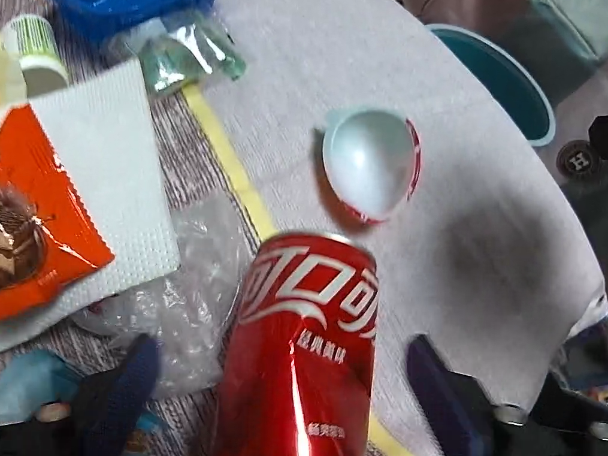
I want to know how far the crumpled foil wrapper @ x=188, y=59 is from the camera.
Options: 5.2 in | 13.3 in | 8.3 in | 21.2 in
8.3 in
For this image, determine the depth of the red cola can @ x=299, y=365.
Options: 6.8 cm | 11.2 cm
11.2 cm
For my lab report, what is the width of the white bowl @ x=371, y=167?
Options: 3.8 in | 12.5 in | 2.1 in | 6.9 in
2.1 in
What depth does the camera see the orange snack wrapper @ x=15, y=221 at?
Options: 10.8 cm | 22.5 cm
10.8 cm
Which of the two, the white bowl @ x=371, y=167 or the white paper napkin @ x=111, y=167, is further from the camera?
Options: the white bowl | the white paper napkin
the white bowl
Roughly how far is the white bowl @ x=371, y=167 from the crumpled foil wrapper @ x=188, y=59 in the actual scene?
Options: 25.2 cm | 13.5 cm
13.5 cm
